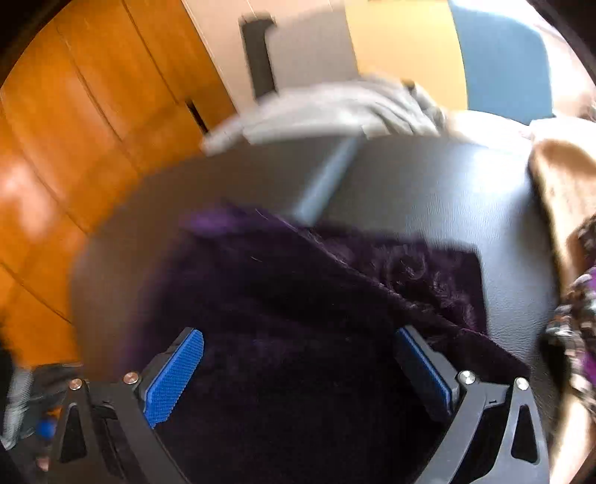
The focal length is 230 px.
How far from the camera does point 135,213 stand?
453mm

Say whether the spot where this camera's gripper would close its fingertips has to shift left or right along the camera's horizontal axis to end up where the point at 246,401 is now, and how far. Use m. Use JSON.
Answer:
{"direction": "left", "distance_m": 0.032}

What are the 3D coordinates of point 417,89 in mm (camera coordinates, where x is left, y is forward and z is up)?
(-379, 502, 545)

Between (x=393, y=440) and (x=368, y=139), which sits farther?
(x=368, y=139)

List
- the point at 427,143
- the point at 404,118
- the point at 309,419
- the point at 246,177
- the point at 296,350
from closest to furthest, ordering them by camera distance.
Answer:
1. the point at 309,419
2. the point at 296,350
3. the point at 427,143
4. the point at 246,177
5. the point at 404,118

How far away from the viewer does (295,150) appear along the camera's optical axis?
340 mm

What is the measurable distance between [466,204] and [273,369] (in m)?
0.217

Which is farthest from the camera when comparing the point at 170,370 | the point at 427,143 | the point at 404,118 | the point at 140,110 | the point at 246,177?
the point at 140,110

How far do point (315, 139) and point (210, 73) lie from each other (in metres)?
1.295

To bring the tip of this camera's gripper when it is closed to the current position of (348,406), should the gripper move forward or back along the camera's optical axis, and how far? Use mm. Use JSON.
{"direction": "back", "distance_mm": 24}

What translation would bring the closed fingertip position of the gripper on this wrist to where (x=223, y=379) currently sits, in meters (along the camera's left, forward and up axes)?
(0.049, 0.001, -0.040)

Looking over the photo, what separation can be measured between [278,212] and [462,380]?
0.732ft

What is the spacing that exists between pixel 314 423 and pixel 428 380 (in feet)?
0.218

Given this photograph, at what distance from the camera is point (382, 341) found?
11.7 centimetres

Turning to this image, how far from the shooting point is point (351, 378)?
11.3cm

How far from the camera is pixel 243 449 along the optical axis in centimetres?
10.0

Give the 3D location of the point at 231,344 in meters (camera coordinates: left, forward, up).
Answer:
(0.045, 0.145, -0.056)

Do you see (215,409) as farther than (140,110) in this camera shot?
No

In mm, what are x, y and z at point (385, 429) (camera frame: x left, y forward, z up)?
(-47, 92, -90)

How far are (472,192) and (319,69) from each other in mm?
826

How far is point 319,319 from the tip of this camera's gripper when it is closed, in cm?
1.4

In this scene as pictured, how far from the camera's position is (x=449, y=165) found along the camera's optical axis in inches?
8.40

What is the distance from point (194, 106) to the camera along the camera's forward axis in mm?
994

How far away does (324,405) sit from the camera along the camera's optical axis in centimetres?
10.8

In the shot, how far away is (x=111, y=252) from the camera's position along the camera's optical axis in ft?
1.224

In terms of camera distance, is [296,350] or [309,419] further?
[296,350]

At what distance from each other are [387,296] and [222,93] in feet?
5.146
